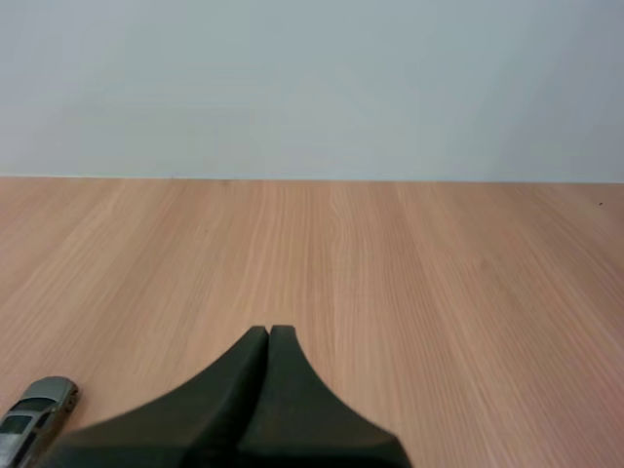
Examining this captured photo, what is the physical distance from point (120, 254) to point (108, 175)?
185 mm

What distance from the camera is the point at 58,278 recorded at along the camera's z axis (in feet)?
1.075

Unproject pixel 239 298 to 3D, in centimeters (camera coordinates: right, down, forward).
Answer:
(-6.2, 5.0, 31.1)

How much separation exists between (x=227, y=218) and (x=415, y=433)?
0.281 m

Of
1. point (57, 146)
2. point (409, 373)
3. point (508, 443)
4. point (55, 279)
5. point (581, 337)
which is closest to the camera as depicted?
point (508, 443)

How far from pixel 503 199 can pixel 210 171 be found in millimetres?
366

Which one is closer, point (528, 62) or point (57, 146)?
point (528, 62)

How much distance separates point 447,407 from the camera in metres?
0.235

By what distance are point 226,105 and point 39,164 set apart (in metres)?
0.262

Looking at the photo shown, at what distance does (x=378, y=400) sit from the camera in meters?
0.238

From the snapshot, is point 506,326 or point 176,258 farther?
point 176,258

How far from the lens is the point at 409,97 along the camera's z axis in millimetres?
430

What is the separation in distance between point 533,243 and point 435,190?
0.132 m

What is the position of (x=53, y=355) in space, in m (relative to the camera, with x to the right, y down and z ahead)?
(-0.183, 0.082, 0.261)

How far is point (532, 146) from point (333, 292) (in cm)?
33.4

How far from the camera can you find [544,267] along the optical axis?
0.349 metres

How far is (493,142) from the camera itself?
46.2 centimetres

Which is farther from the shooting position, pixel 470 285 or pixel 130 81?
pixel 130 81

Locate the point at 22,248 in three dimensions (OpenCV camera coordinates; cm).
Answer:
(-28.3, 1.0, 36.3)

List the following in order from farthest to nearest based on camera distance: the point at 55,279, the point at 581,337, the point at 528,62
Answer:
the point at 528,62 > the point at 55,279 > the point at 581,337

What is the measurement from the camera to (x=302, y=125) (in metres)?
0.450

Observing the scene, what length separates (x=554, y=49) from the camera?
1.304ft

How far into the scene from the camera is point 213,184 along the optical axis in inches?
18.78
